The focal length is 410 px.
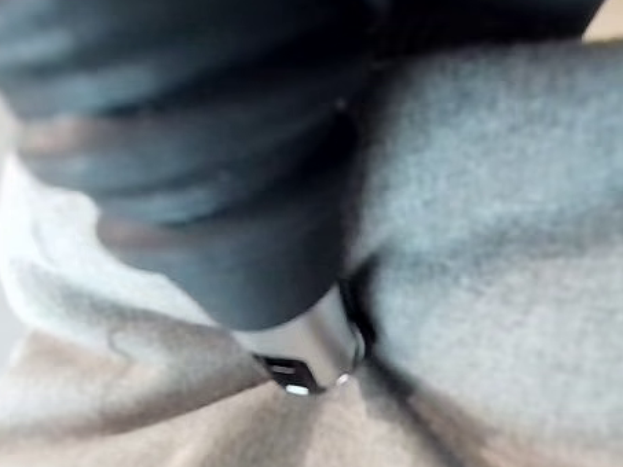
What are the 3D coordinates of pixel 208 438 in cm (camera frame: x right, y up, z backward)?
(-2.4, -4.7, -9.4)

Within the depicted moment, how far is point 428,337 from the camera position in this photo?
0.080 meters

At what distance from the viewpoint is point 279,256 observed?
0.066 metres

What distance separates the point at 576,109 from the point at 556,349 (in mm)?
39

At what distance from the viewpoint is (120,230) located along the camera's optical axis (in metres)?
0.065

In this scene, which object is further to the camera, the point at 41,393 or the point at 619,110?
the point at 41,393

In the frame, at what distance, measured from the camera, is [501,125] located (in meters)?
0.067

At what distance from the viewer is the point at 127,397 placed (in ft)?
0.346

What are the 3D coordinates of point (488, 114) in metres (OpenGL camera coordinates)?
(0.029, 0.019, -0.067)

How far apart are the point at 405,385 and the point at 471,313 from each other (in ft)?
0.084

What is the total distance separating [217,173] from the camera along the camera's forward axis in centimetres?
5.7

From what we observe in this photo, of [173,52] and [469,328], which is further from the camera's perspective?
[469,328]

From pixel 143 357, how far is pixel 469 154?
9.1 centimetres

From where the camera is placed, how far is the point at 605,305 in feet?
0.205

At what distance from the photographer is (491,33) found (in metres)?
0.071

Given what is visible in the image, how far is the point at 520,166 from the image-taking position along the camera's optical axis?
0.220ft

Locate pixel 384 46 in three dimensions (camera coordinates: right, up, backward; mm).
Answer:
(13, 32, -73)

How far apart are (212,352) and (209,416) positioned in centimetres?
1.6

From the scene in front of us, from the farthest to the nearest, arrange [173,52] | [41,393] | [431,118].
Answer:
[41,393] > [431,118] > [173,52]

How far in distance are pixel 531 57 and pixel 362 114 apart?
0.092 ft

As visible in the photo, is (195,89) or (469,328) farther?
(469,328)

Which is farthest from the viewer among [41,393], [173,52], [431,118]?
[41,393]

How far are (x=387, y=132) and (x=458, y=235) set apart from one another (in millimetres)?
22
